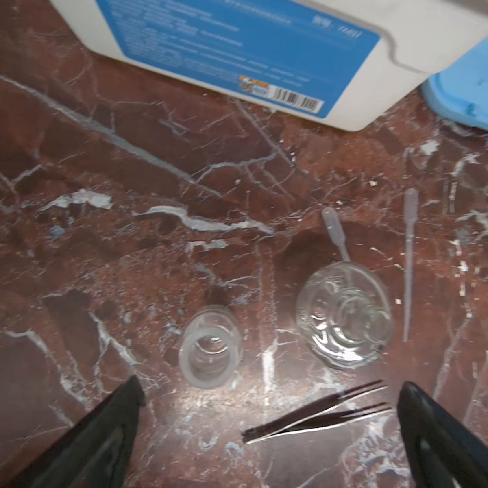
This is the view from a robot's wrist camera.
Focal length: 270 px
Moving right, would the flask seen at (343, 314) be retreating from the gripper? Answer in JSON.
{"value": true}

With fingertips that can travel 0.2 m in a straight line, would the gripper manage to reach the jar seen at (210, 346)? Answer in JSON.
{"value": true}

